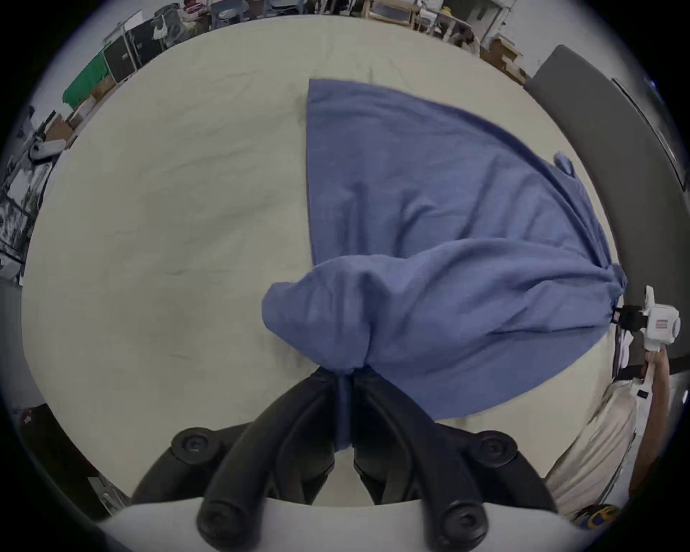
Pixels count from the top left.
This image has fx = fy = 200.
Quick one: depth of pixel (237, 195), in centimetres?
~12.6 centimetres.
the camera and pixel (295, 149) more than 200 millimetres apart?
No.
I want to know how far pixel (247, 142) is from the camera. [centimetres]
~13.3 centimetres.
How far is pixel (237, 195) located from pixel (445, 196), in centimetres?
~16.4 centimetres.
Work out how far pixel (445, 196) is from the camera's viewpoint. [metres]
~0.151 metres.
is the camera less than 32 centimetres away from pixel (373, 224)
Yes.
